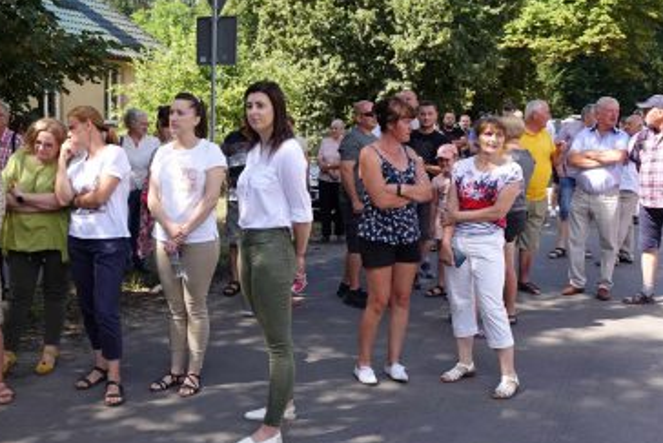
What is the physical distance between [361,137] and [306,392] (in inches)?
135

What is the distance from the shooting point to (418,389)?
20.1 feet

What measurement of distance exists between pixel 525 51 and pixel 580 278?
2898 centimetres

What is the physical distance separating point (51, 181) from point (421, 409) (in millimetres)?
2922

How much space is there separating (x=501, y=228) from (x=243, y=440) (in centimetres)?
246

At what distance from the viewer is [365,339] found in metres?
6.16

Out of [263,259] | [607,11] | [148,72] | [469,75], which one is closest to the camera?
[263,259]

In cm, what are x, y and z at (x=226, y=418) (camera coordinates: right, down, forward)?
(-62, 117, 546)

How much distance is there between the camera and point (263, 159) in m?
5.29

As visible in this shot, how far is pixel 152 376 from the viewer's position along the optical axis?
20.8ft

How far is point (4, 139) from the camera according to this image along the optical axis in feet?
26.3

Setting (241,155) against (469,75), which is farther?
(469,75)

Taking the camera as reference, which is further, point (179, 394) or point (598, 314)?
point (598, 314)

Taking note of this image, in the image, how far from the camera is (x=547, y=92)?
155 feet

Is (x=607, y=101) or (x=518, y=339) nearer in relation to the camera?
(x=518, y=339)

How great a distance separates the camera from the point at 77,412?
18.0ft

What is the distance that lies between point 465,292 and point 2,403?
314 centimetres

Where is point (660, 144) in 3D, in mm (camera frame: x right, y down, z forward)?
(3047, -713, 8831)

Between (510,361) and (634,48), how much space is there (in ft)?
113

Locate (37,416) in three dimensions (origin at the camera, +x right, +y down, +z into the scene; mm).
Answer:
(-1752, 1162, 5391)

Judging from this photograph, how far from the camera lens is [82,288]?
20.0 feet

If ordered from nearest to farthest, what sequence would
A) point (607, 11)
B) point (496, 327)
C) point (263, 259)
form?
point (263, 259) < point (496, 327) < point (607, 11)

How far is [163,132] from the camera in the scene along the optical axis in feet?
32.0
